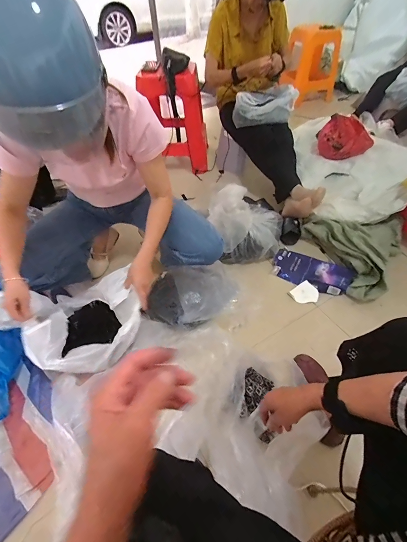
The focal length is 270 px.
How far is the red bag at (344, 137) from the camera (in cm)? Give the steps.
Edge pixels: (316, 139), (373, 139)
Actual span ≈ 27.4 cm
Span in pixels = 373 - 316 = 57 px
Depth = focal length * actual span / span in pixels = 270 * 27.4 / 57 = 129.8 cm
